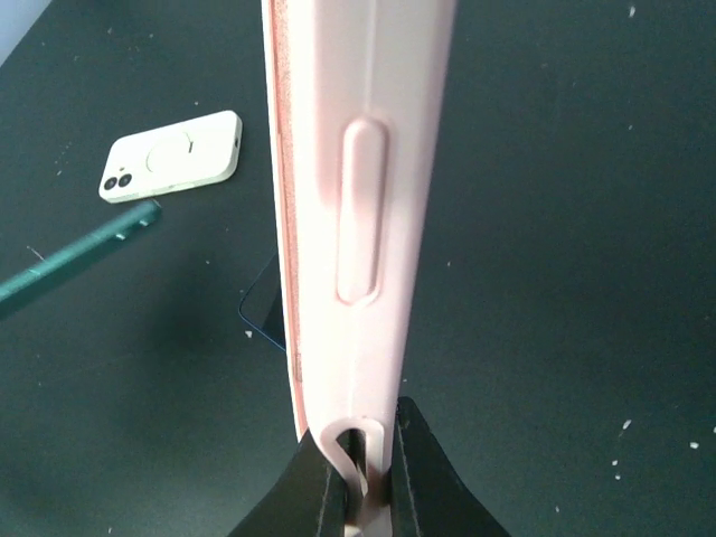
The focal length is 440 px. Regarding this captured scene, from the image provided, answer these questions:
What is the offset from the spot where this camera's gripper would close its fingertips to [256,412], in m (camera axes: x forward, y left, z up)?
(0.203, 0.069, -0.064)

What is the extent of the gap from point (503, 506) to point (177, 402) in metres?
0.23

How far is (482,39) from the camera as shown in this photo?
0.37 metres

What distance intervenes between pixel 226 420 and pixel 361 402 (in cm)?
26.7

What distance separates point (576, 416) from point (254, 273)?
0.24 m

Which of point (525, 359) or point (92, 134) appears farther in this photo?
point (92, 134)

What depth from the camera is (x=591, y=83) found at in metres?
0.32

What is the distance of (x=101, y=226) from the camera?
0.42 meters

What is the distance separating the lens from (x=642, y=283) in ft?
0.84

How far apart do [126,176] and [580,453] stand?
435 millimetres

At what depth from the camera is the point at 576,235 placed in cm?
27.8

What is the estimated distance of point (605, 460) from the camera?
0.747 ft

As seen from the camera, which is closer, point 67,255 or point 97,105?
point 67,255

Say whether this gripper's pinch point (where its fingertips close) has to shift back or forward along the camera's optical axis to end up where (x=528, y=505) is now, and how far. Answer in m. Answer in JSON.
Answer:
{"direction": "forward", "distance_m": 0.135}

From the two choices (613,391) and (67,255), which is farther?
(67,255)

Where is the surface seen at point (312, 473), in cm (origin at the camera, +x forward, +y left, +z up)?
(6.5, 0.6, -3.1)

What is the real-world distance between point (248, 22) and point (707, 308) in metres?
0.49

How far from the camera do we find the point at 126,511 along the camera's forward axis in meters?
0.30

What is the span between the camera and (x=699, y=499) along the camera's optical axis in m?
0.21

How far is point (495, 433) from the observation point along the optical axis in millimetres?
249

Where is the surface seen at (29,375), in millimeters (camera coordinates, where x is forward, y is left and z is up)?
(377, 282, -92)

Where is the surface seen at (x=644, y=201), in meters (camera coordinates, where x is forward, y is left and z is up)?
(0.273, -0.183, 0.043)

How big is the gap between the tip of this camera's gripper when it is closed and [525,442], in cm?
18.5

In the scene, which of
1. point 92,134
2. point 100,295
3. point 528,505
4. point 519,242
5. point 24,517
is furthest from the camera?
point 92,134

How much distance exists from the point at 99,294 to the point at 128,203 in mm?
95

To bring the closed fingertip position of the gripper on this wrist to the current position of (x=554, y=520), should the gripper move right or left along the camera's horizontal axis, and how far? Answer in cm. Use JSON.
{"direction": "right", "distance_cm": 10.1}

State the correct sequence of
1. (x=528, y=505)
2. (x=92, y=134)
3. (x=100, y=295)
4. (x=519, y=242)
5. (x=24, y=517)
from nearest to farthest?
1. (x=528, y=505)
2. (x=519, y=242)
3. (x=24, y=517)
4. (x=100, y=295)
5. (x=92, y=134)
